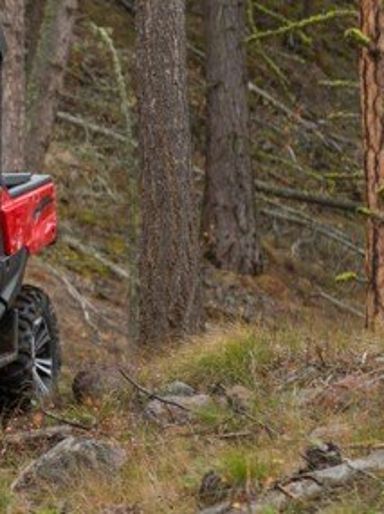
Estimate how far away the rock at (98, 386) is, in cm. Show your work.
Opposite edges: (71, 386), (120, 386)
Real span ~ 27.1 cm
Span in the image = 120 - 71 = 49 px
Focal length ~ 2930 px
Depth = focal length * real span / span in the image = 2930 * 27.1 / 49 = 1620.5 cm
